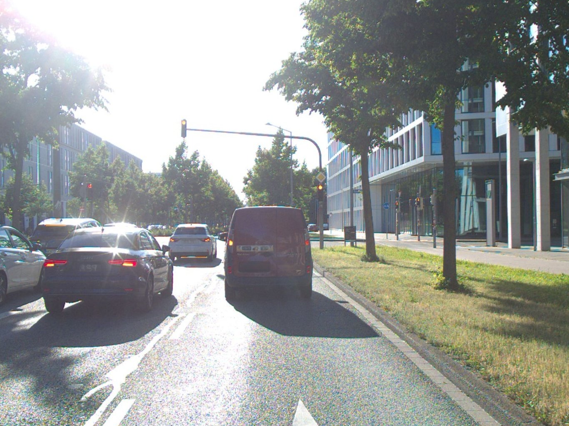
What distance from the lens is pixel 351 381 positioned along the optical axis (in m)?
6.46

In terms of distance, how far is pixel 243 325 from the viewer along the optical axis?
32.7ft

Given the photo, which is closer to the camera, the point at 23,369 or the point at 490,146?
the point at 23,369

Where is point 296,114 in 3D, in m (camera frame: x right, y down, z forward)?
(0.40, -3.15, 22.73)

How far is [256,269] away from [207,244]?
1332 centimetres

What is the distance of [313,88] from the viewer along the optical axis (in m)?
23.1

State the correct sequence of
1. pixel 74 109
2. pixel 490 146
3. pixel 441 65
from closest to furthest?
pixel 441 65
pixel 74 109
pixel 490 146

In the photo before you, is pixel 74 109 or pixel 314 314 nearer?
pixel 314 314

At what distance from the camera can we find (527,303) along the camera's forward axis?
11627 millimetres

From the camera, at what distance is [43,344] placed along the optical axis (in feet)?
28.5

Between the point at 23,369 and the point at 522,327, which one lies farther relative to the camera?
the point at 522,327

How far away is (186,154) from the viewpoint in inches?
3127

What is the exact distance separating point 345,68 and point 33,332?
917 centimetres

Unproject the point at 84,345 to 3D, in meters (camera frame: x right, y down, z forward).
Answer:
(-2.55, 1.61, 8.54)

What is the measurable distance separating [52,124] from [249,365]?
57.5 feet

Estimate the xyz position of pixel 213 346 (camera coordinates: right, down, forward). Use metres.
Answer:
(-0.87, 1.57, 8.31)

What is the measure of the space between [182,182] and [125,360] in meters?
72.6

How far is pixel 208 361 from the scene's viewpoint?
750cm

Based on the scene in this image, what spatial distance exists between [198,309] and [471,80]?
6809 mm

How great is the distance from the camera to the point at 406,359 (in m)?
7.59

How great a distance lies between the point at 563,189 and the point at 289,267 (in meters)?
28.9

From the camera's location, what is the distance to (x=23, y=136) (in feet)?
71.4

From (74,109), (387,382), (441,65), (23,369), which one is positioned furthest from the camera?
(74,109)
